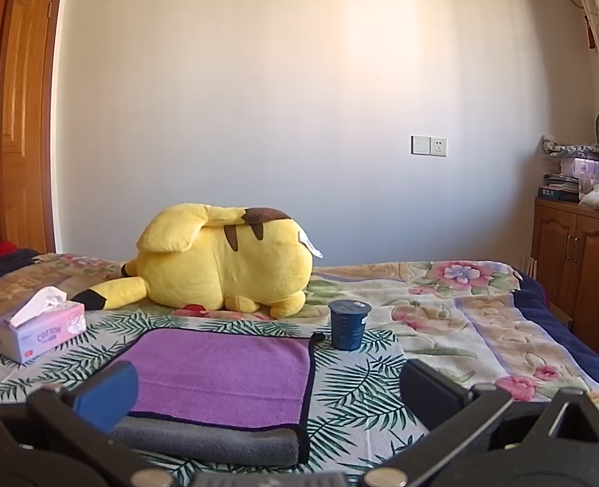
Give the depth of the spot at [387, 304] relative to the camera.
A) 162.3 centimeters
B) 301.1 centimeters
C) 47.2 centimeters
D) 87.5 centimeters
D
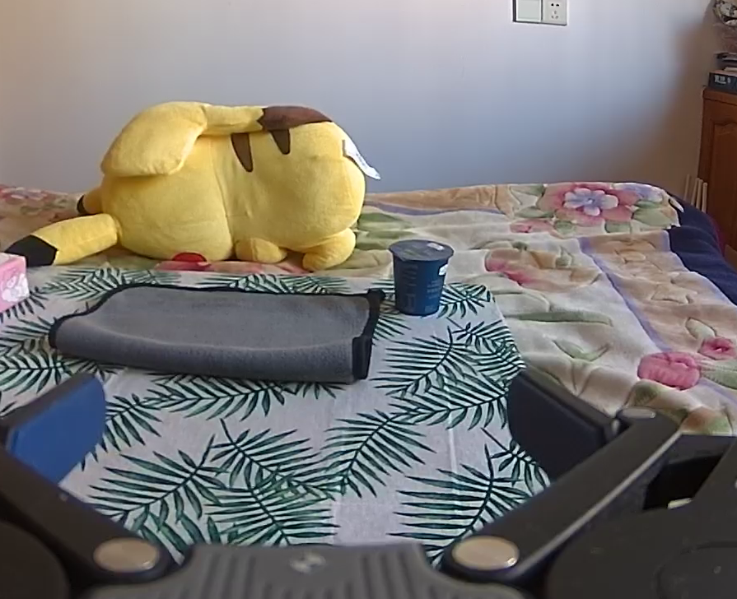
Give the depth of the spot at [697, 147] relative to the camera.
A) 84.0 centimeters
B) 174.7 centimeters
B
